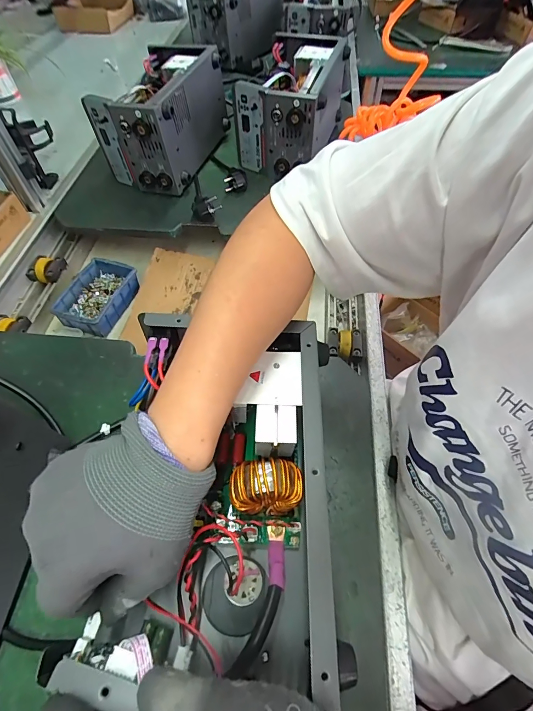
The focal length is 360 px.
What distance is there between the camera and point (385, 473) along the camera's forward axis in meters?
0.417

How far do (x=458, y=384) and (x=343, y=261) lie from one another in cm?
12.5

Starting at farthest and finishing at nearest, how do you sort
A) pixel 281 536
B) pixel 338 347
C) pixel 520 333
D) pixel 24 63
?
pixel 24 63 > pixel 338 347 > pixel 281 536 > pixel 520 333

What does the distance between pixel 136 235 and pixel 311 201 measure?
1.658ft

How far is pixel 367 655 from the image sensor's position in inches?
12.82

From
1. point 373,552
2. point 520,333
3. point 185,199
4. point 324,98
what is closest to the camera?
point 520,333

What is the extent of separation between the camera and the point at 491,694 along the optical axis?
1.105 feet

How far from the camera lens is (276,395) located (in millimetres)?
299

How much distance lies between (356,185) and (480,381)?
15.8 centimetres

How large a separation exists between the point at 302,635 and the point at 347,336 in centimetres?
37.9

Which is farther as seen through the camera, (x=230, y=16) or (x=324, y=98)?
(x=230, y=16)

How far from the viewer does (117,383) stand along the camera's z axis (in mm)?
485

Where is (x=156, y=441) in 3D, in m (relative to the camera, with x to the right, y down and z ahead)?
(-0.064, 0.050, 0.210)

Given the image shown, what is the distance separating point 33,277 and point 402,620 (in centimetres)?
75.3

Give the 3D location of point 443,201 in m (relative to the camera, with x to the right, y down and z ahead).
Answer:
(0.111, -0.097, 0.226)

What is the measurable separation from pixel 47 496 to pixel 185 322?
172 mm

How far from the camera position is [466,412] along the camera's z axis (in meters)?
0.247

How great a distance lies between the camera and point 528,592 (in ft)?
0.715

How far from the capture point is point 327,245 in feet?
0.924

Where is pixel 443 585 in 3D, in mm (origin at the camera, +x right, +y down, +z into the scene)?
(154, 200, 314)

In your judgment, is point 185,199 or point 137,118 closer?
point 137,118

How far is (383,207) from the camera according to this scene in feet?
0.816

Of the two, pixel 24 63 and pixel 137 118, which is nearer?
pixel 137 118
